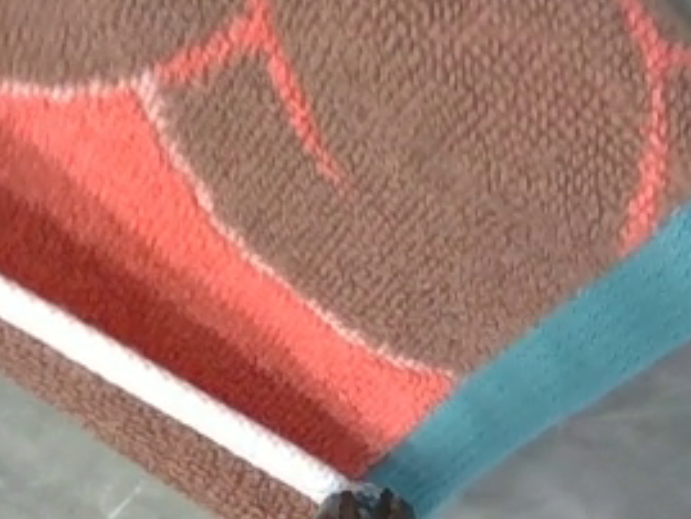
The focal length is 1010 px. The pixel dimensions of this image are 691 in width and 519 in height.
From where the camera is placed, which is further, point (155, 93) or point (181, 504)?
point (181, 504)

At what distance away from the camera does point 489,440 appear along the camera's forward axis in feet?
0.493

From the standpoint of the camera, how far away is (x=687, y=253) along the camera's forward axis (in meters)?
0.127

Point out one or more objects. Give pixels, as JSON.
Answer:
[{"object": "teal band", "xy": [615, 337]}]

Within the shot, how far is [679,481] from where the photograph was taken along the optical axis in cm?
16.0

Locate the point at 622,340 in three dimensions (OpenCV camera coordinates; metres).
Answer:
(0.038, 0.011, 0.136)

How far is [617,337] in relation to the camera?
136 mm

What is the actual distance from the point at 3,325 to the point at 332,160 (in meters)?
0.063

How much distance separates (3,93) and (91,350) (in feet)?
0.130

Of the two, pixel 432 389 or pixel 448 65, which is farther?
pixel 432 389

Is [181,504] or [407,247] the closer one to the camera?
[407,247]

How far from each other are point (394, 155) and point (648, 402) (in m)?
0.057

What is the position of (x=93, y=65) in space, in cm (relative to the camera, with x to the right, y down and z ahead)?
(-3.4, -2.6, 14.4)

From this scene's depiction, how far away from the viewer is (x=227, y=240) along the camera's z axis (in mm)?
150

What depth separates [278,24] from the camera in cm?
13.4

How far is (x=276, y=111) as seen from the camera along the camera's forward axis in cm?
13.9

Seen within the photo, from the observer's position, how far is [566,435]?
16.3 centimetres
